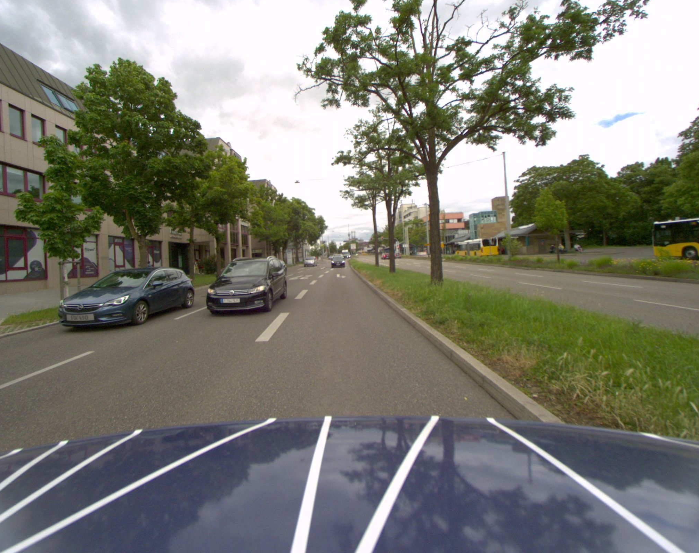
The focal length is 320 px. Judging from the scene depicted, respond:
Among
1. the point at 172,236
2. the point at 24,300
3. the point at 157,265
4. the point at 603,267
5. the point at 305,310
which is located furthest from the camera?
the point at 172,236

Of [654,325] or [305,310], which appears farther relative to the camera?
[305,310]

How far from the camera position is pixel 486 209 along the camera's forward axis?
6675 cm

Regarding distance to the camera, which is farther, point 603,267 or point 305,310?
point 603,267

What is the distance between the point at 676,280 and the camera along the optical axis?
14.9 meters

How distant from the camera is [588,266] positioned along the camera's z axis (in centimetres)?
2062

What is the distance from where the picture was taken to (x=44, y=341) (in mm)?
6782

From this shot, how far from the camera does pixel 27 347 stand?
636cm

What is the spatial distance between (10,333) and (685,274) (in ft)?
79.9

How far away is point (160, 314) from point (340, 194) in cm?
1468

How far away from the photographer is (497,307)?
7.54m

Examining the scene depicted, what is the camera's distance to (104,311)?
23.0ft

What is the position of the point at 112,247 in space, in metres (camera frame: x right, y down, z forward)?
(-18.05, -2.20, 22.62)

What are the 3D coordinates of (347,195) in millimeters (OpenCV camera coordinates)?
(-271, -5545, 21280)

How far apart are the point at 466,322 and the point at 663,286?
12.7 m

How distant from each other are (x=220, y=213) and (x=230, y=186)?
5.22 metres

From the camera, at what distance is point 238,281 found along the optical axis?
938 cm

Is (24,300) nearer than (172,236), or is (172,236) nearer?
(24,300)

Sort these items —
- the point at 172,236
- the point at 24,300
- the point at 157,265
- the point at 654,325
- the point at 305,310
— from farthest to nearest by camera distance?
1. the point at 172,236
2. the point at 157,265
3. the point at 24,300
4. the point at 305,310
5. the point at 654,325

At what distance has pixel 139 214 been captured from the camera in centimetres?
1437

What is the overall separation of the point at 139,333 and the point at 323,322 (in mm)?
4468

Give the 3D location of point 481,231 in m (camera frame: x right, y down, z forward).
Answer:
(27.00, -9.47, 67.33)

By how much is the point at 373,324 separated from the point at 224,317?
14.8 feet
